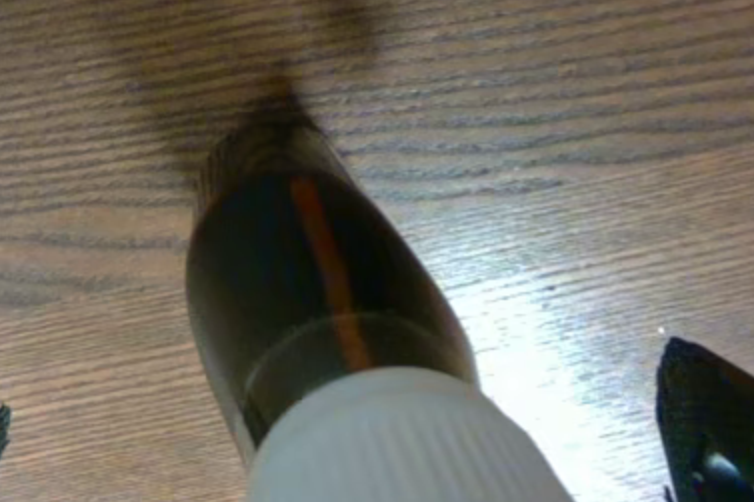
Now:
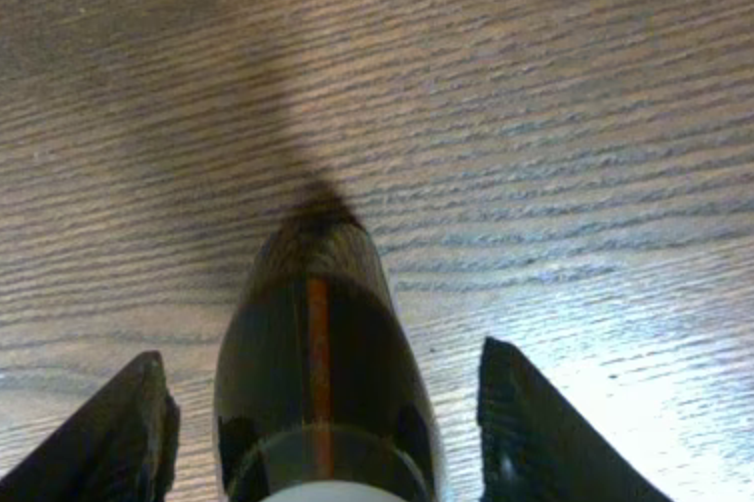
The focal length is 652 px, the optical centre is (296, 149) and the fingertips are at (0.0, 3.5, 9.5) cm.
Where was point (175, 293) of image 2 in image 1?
[107, 192]
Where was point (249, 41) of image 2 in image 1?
out of view
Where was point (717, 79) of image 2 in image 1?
out of view
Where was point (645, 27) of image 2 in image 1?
out of view
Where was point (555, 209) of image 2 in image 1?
[513, 119]
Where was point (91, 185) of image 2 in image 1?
[12, 66]
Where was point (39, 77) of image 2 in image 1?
out of view
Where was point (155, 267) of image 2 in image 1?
[85, 162]
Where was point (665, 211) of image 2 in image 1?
[617, 126]
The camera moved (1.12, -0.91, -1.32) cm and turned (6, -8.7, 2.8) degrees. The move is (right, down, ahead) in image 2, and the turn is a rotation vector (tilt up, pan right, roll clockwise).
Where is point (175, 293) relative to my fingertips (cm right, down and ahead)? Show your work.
In image 1: (107, 192)
Lens distortion: small
With the camera's turn undone = (107, 192) rotated by (-6, 8.7, -2.8) degrees = (213, 266)
Parallax in x = 213 - 175 = 38 px
Pixels from centre = 213 - 296 = -83 px
Depth = (focal length · move right - pixels from centre · move ahead) / parallax = (652 · 1.12 - (-83) · (-1.32)) / 38 = (730.24 - 109.56) / 38 = 620.68 / 38 = 16.3 cm
Right of the camera = (x - centre x) · depth / focal length = (175 - 296) · 16.3 / 652 = -3.0 cm
Down from the camera = (y - centre y) · depth / focal length = (293 - 149) · 16.3 / 652 = 3.6 cm
Offset = (right, down, depth) - fingertips = (-3.0, 3.6, 16.3) - (0.0, 3.5, 9.5) = (-3.0, 0.1, 6.8) cm
Would the fingertips close on that exact spot? no
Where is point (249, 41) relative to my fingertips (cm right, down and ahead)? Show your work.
In image 1: out of view, so can't triangulate
Estimated depth ≈ 15.5 cm
Right of the camera = (x - centre x) · depth / focal length = (249 - 296) · 15.5 / 652 = -1.1 cm
Down from the camera = (y - centre y) · depth / focal length = (41 - 149) · 15.5 / 652 = -2.6 cm
Offset = (right, down, depth) - fingertips = (-1.1, -2.6, 15.5) - (0.0, 3.5, 9.5) = (-1.1, -6.1, 6.0) cm
Would the fingertips close on that exact spot? no
